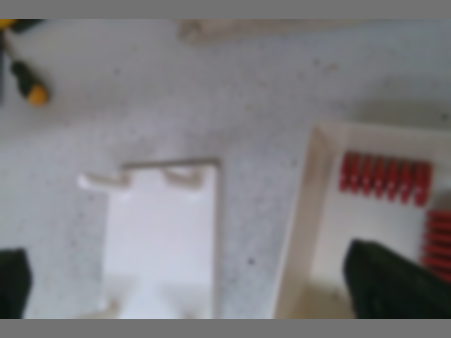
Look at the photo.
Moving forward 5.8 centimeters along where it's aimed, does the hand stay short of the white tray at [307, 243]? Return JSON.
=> {"value": true}
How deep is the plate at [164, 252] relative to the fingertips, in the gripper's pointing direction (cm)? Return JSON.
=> {"value_cm": 15.4}
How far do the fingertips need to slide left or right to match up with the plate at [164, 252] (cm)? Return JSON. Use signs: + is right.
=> {"right_cm": -1.6}
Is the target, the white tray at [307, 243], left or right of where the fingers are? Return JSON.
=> {"value": "right"}
